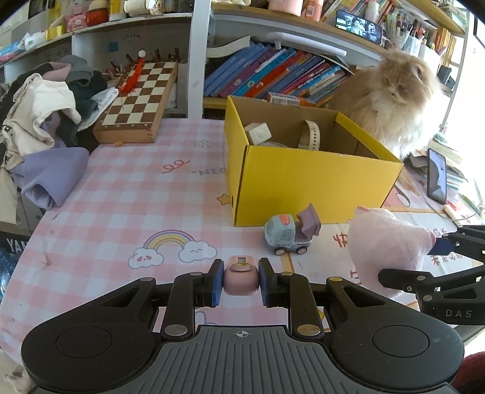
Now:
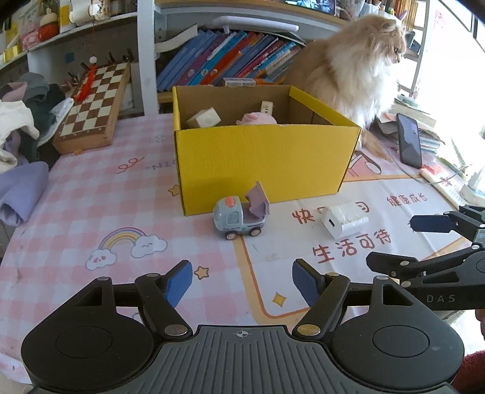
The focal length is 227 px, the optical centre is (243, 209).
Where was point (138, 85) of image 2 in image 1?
[185, 86]
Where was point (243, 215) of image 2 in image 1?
[295, 233]
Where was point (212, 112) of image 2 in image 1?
[264, 128]
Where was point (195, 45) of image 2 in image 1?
[245, 56]
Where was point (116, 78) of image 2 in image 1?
[164, 76]
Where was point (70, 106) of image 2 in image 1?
[114, 96]
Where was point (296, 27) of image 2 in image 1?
[344, 53]
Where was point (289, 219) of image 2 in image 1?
[330, 241]
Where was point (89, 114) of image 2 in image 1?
[135, 107]
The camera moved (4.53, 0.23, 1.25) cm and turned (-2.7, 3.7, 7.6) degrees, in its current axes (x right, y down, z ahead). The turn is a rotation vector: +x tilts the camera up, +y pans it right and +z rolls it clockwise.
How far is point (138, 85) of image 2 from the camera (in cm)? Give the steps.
In image 1: (185, 86)
Lens distortion: too large to triangulate
Depth by eye ≈ 53.4 cm
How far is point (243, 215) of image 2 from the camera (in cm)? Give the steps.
In image 1: (295, 233)
Lens distortion: small
With the camera's turn undone = (295, 233) rotated by (2.7, -3.7, -7.6) degrees = (282, 216)
Disparity in x = 282 - 243 = 39 px
Pixels from centre = 282 - 243 = 39 px
Depth = (focal length * move right - pixels from centre * move ahead) / disparity = (227 * 4.53 - 39 * 1.25) / 39 = (1028.31 - 48.75) / 39 = 979.56 / 39 = 25.1 cm
